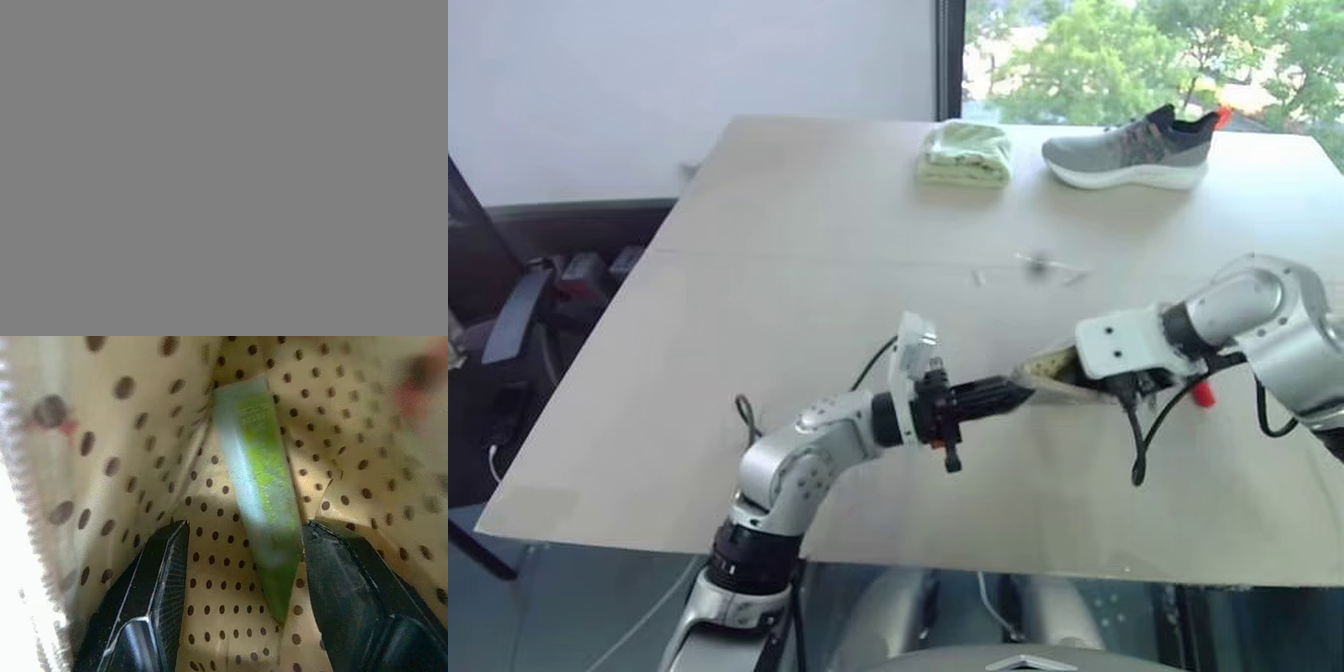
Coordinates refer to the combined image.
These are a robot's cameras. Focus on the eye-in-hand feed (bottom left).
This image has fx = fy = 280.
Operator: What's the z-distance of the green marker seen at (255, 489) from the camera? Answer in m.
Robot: 0.104 m, roughly.
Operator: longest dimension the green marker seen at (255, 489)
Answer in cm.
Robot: close to 7.9 cm
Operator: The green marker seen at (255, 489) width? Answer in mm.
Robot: Around 22 mm, I'd say.
